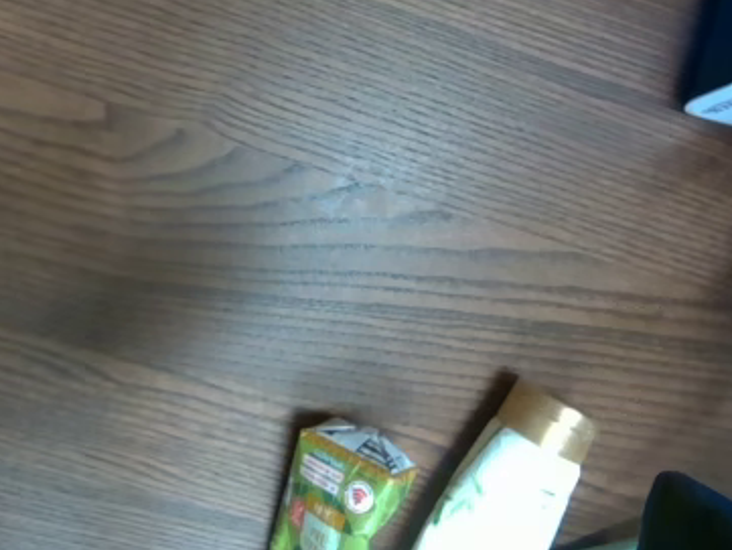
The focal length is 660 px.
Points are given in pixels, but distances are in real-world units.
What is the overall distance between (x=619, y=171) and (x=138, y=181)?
261mm

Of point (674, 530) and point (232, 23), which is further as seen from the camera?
point (232, 23)

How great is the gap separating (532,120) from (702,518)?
1.016 feet

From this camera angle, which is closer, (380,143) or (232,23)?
(232,23)

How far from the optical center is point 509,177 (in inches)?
14.51

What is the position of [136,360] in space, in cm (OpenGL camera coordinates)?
(-12.0, -4.5, -33.3)

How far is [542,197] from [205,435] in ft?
0.735

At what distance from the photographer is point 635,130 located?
0.382m

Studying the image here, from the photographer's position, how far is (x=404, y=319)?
0.365 meters

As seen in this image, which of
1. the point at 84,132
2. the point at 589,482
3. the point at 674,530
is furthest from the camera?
the point at 589,482

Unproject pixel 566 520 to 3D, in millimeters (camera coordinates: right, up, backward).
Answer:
(117, -145, -405)

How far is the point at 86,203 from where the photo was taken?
0.317 metres

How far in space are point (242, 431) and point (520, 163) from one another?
0.209m

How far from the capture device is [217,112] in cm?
32.7

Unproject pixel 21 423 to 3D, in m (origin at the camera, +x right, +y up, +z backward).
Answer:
(-0.180, -0.077, -0.323)

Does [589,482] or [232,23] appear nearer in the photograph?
[232,23]

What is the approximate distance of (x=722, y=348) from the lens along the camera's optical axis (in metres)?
0.414

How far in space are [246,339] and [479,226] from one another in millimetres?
140

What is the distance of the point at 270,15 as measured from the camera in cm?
32.7

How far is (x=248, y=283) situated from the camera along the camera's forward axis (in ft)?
1.122

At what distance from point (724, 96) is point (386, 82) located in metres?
0.170

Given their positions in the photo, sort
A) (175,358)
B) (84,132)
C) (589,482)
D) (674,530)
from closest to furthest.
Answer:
(674,530) → (84,132) → (175,358) → (589,482)

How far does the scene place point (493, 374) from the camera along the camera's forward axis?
0.382 metres
